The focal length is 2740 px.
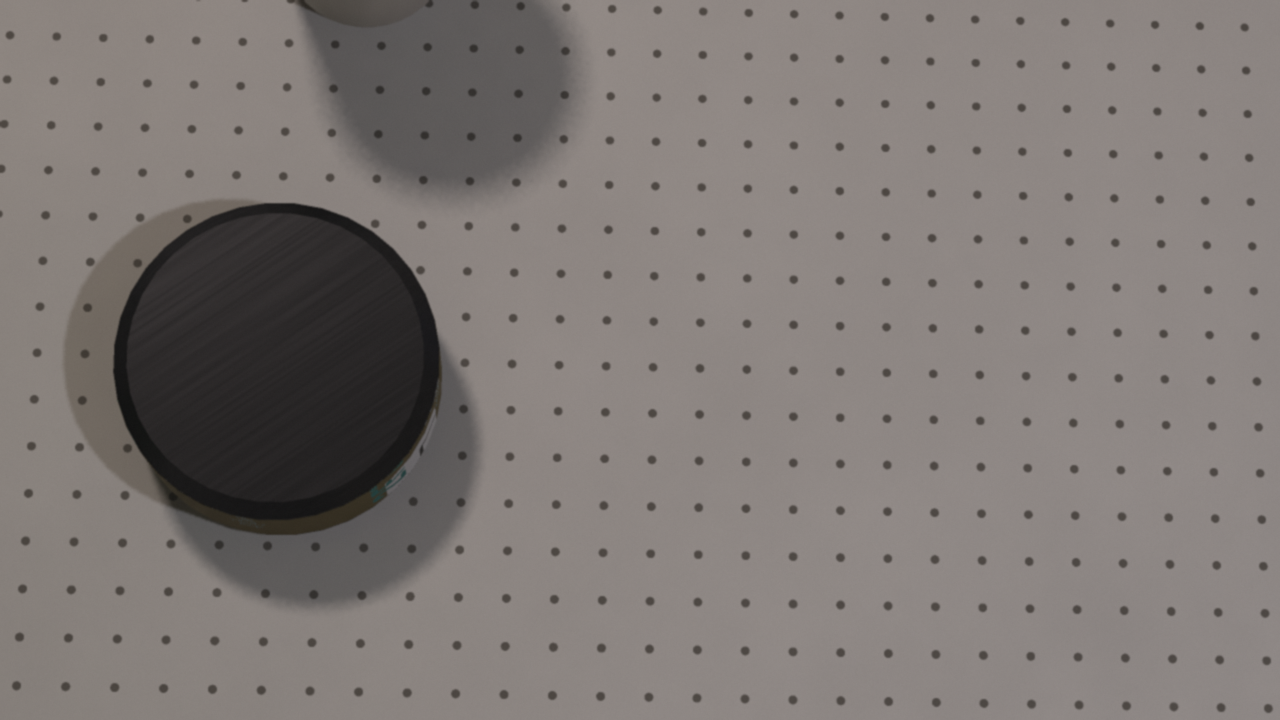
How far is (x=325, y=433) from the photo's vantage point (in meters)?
0.708

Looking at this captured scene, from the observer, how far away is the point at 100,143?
0.758 meters

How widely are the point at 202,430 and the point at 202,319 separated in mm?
29

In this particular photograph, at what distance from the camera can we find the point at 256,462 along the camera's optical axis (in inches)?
27.80

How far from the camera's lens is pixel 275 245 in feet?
2.357

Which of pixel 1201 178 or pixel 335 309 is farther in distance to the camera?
pixel 1201 178

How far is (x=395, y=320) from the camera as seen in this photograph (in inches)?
28.18

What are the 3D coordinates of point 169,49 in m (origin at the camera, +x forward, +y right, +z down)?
(0.765, -0.131, -0.087)

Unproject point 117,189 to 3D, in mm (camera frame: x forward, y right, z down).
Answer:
(756, -144, -47)

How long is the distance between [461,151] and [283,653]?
5.80 inches

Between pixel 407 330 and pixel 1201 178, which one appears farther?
pixel 1201 178

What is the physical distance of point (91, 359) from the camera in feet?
2.445

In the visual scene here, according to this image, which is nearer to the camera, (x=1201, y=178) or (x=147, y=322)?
(x=147, y=322)

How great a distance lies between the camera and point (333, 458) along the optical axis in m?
0.707

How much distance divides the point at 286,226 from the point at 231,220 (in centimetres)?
1.4

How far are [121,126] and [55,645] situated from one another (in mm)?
145

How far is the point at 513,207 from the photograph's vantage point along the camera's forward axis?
0.760 metres

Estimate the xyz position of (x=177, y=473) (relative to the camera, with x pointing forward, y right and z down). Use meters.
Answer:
(0.705, -0.119, 0.029)

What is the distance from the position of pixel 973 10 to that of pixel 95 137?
0.249 metres

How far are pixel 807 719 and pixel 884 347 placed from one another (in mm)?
105

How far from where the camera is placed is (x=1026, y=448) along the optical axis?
0.753 m
